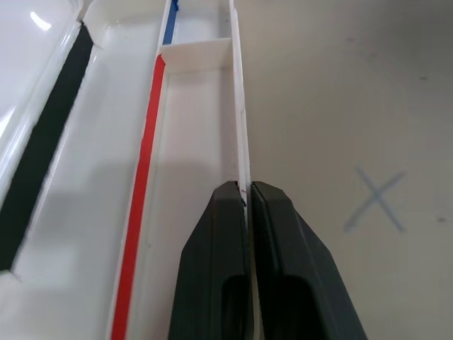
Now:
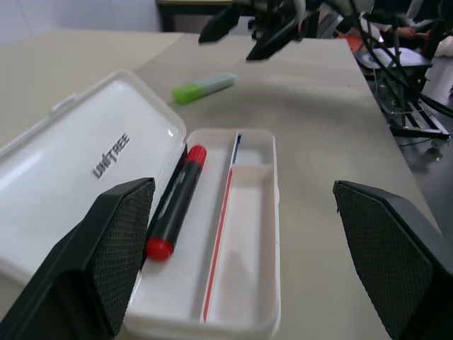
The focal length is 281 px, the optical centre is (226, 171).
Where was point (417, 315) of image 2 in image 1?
on the gripper
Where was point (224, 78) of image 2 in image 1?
out of view
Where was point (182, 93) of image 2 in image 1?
out of view
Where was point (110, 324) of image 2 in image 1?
on the gripper
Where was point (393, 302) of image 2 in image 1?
on the gripper
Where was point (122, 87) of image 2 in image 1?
out of view
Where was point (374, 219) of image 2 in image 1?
on the gripper
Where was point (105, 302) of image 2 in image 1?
on the gripper
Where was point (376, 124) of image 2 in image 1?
out of view
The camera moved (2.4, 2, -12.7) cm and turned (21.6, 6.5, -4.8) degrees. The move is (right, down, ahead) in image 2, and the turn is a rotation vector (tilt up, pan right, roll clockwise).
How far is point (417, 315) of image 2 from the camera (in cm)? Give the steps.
Match in image 1: it moves with the camera, so can't triangulate
Depth ≈ 6.0 cm
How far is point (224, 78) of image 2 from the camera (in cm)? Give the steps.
Match in image 1: out of view, so can't triangulate
Depth ≈ 40.3 cm
